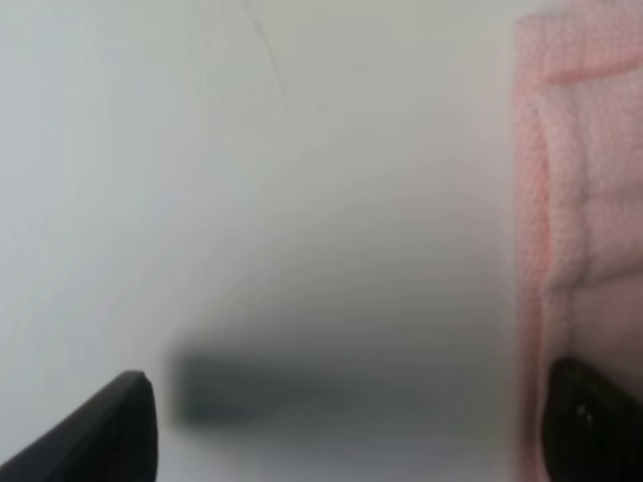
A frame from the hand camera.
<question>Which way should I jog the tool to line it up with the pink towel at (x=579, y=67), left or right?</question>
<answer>right</answer>
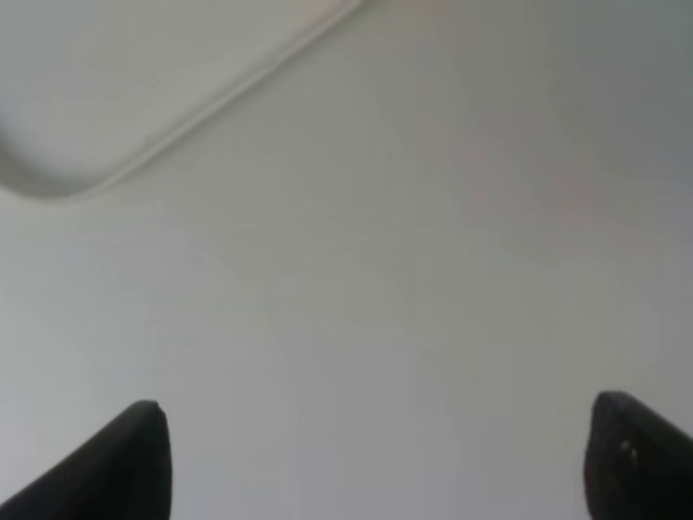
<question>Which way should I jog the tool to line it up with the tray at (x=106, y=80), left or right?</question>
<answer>left</answer>
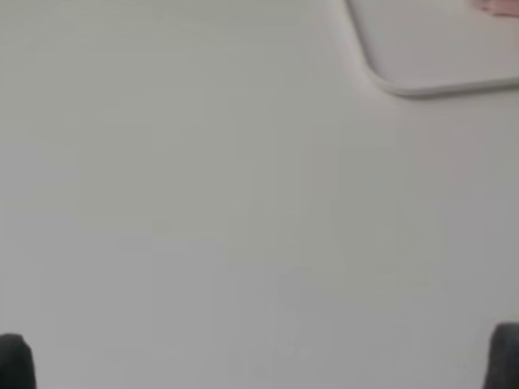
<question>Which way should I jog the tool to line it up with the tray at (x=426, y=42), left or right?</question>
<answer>right</answer>
